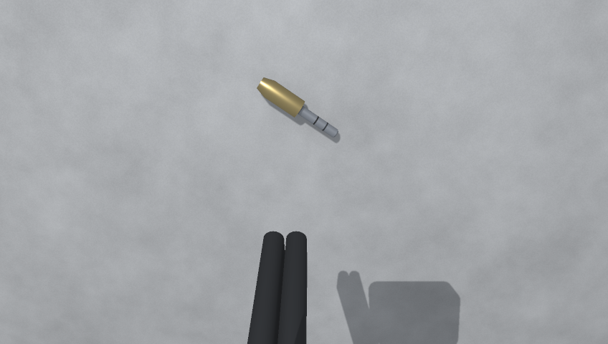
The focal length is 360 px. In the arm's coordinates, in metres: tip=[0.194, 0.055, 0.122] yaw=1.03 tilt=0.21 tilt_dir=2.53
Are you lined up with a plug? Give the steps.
Plug: at (292, 104)
Where the gripper would land: (295, 145)
Offset right in the image ≈ 0.000 m
Offset up in the image ≈ 0.031 m
Image right, in the arm's axes = (cos(yaw), sin(yaw)) = (cos(1.03), sin(1.03)) = (0.515, 0.857)
Image up, in the arm's axes = (-sin(yaw), cos(yaw)) = (-0.857, 0.515)
Move = offset right · image right + offset up · image up = 0.000 · (0.515, 0.857) + 0.031 · (-0.857, 0.515) = (-0.027, 0.016) m
Target = tip + move = (0.194, 0.055) + (-0.027, 0.016) = (0.167, 0.071) m
Distance to move = √((-0.027)² + 0.016²) = 0.031 m
Lined up (within 0.02 m)? 0.031 ≥ 0.02, so no
